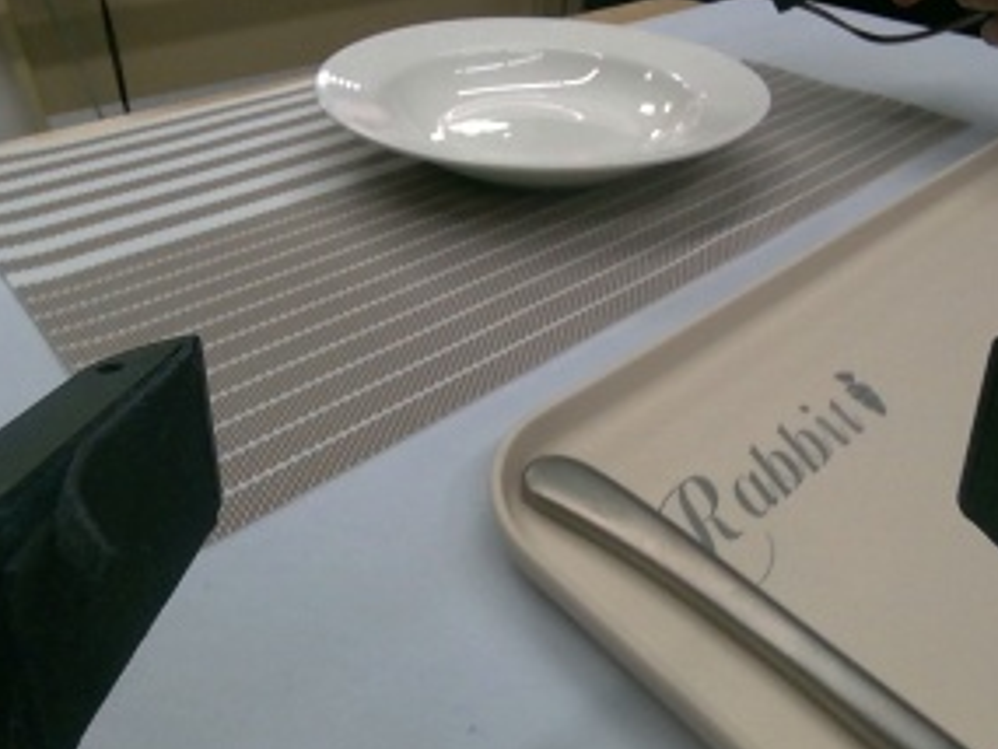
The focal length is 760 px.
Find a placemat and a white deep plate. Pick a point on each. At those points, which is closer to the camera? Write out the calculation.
Placemat: at (376, 281), depth ≈ 27.9 cm
White deep plate: at (527, 99), depth ≈ 41.8 cm
Depths: 27.9 < 41.8
Closer to the camera: placemat
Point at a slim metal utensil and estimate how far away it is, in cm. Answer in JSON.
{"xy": [572, 495], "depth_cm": 18.7}
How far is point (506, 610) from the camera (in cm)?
17.2
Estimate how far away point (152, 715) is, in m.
0.150
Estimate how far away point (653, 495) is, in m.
0.196
